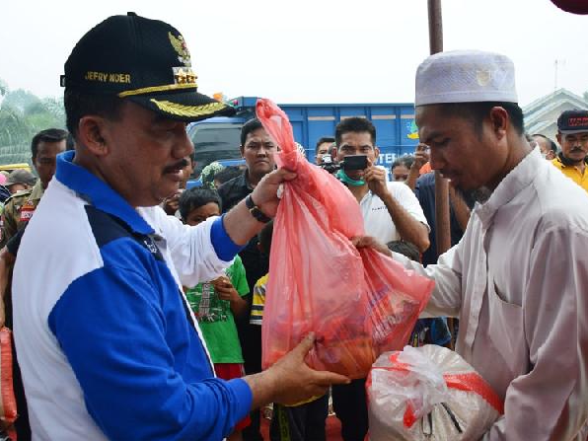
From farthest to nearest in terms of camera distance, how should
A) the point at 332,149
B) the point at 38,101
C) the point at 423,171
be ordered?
the point at 38,101 > the point at 423,171 > the point at 332,149

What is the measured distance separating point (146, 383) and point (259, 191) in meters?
1.02

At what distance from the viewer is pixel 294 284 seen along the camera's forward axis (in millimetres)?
1732

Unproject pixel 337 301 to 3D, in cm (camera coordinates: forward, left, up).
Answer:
(167, -14, -26)

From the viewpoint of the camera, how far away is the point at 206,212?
132 inches

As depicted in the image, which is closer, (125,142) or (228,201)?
(125,142)

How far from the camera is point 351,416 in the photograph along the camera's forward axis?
3.39 metres

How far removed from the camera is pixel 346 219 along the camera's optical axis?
1838mm

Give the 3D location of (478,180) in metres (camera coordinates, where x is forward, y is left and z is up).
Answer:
(1.72, -0.62, 0.13)

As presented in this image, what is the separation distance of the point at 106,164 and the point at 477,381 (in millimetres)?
1243

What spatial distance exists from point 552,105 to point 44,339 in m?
22.9

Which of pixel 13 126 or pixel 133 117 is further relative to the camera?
pixel 13 126

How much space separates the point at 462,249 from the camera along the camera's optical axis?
2.03m

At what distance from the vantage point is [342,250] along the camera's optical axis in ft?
5.63

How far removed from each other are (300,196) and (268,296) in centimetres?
37

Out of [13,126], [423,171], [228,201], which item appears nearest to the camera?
[228,201]

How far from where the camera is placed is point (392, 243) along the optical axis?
10.8 ft

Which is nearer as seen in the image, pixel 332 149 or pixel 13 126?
pixel 332 149

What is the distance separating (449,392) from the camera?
1.49 meters

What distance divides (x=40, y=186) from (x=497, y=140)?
3023 millimetres

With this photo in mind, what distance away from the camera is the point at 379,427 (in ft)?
5.09

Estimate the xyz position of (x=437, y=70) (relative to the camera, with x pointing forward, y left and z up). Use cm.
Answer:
(169, -47, 49)

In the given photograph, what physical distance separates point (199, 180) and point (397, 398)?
8739 millimetres
